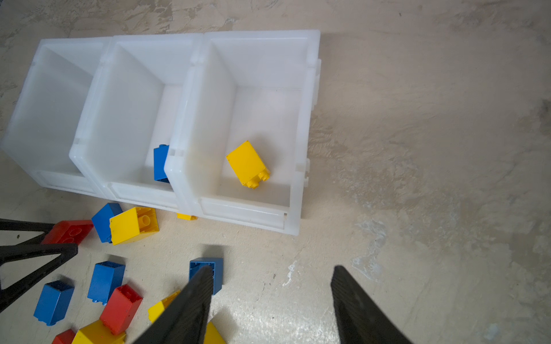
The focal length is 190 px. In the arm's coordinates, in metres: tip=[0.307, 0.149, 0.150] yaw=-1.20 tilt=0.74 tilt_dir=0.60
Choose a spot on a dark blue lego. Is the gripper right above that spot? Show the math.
Dark blue lego: pixel (54, 300)
Going straight down, the gripper lands at: (294, 246)
Offset right in the image: about -0.314 m
Offset up in the image: about -0.066 m
Image right, in the arm's axes = (cos(yaw), sin(yaw)) = (cos(-1.20), sin(-1.20)) = (0.362, -0.932)
Image up, in the arm's axes = (-sin(yaw), cos(yaw)) = (0.932, 0.362)
Move = offset right * image right + offset up * image up = -0.314 * (0.362, -0.932) + (-0.066) * (0.932, 0.362) = (-0.175, 0.269) m
New position = tip + move = (0.307, 0.149) + (-0.175, 0.269) = (0.132, 0.418) m
Length of the move = sqrt((-0.175)^2 + 0.269^2) = 0.321 m
Lined up (within 0.02 m)? 0.321 >= 0.02, so no
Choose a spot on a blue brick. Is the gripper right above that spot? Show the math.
Blue brick: pixel (159, 152)
Going straight down, the gripper lands at: (294, 246)
Offset right in the image: about -0.160 m
Offset up in the image: about 0.105 m
Image right, in the arm's axes = (cos(yaw), sin(yaw)) = (cos(-1.20), sin(-1.20)) = (0.362, -0.932)
Image up, in the arm's axes = (-sin(yaw), cos(yaw)) = (0.932, 0.362)
Move = offset right * image right + offset up * image up = -0.160 * (0.362, -0.932) + 0.105 * (0.932, 0.362) = (0.040, 0.187) m
New position = tip + move = (0.307, 0.149) + (0.040, 0.187) = (0.347, 0.336) m
Length of the move = sqrt(0.040^2 + 0.187^2) = 0.191 m
Lined up (within 0.02 m)? 0.191 >= 0.02, so no
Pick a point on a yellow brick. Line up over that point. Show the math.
Yellow brick: pixel (133, 225)
Going straight down, the gripper lands at: (294, 246)
Offset right in the image: about -0.189 m
Offset up in the image: about 0.023 m
Image right, in the arm's axes = (cos(yaw), sin(yaw)) = (cos(-1.20), sin(-1.20)) = (0.362, -0.932)
Image up, in the arm's axes = (-sin(yaw), cos(yaw)) = (0.932, 0.362)
Move = offset right * image right + offset up * image up = -0.189 * (0.362, -0.932) + 0.023 * (0.932, 0.362) = (-0.047, 0.184) m
New position = tip + move = (0.307, 0.149) + (-0.047, 0.184) = (0.260, 0.333) m
Length of the move = sqrt((-0.047)^2 + 0.184^2) = 0.190 m
Lined up before moving (within 0.02 m)? 0.190 >= 0.02, so no
